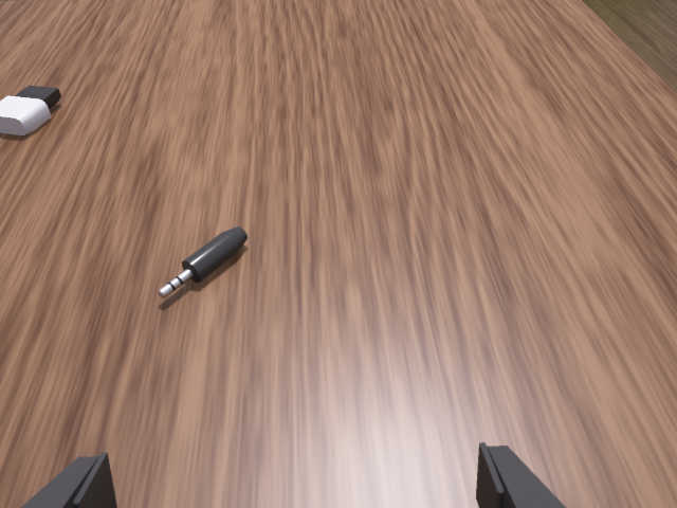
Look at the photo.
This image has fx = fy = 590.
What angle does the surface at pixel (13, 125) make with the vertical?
0°
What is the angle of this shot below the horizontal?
43°
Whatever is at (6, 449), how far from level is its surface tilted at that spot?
0°
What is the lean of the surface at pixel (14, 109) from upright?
87°
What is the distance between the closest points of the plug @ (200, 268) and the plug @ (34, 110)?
13.9 cm
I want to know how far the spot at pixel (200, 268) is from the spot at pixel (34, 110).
15.4 cm
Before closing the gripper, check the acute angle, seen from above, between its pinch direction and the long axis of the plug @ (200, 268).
51°
